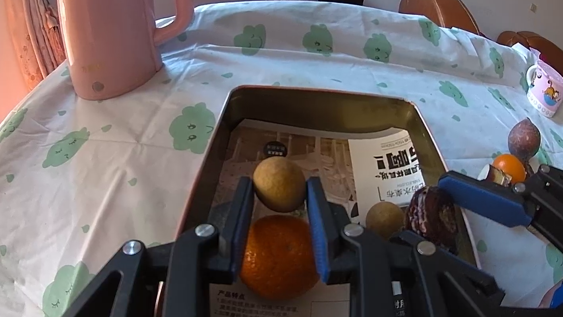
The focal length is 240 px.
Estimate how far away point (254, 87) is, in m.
0.185
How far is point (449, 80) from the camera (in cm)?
31.3
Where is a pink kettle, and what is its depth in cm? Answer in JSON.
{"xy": [115, 10], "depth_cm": 20.7}
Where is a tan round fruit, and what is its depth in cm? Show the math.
Position in the image: (280, 183)
Endpoints: (279, 156), (279, 211)
Apparent span = 211 − 156 = 55 px
Actual span ≈ 2.7 cm
Depth = focal length × actual span ÷ apparent span = 240 × 2.7 ÷ 55 = 11.8 cm
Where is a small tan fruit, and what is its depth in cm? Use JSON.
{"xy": [384, 219], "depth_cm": 12.5}
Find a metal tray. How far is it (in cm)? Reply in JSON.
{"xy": [215, 137], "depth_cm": 14.3}
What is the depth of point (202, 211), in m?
0.128
